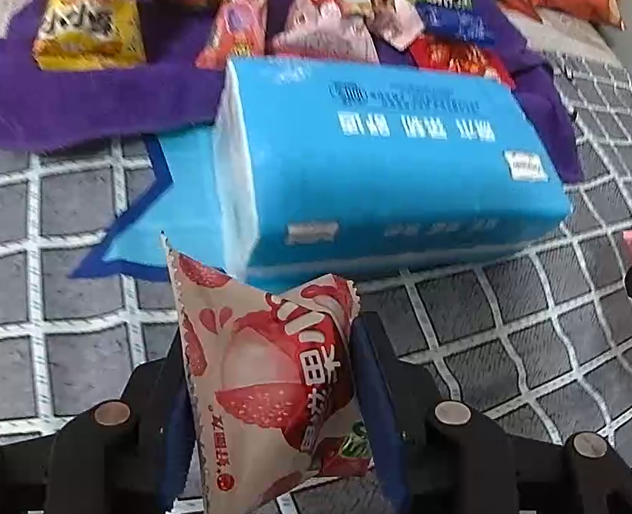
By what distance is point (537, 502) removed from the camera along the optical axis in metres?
0.07

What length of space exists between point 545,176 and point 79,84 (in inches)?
8.67

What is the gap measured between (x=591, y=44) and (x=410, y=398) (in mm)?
561

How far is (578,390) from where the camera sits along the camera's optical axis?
0.720 feet

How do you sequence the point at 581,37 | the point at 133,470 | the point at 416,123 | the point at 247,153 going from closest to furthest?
the point at 133,470 < the point at 247,153 < the point at 416,123 < the point at 581,37

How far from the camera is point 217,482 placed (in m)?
0.09

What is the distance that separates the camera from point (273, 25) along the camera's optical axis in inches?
11.11

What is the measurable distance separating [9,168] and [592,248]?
13.52 inches

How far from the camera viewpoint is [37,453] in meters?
0.07

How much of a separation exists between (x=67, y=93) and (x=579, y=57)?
485mm

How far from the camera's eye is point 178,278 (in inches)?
3.92

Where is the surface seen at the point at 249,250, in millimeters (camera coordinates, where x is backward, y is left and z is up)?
(-167, 24, 2)

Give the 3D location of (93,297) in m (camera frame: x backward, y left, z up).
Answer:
(-0.176, 0.090, -0.018)

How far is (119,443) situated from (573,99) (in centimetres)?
41.7

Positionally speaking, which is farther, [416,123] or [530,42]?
[530,42]

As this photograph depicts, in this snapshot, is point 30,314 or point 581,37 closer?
point 30,314

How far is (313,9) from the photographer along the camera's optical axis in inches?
9.50

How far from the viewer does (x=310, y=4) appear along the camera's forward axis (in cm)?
24.1

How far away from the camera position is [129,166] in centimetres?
20.8

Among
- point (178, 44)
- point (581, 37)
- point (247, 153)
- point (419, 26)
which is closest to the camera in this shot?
point (247, 153)

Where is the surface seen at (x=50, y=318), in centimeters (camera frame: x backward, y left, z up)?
(-16.7, 10.5, -2.7)

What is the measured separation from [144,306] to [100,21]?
140 mm

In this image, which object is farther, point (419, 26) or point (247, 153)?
point (419, 26)
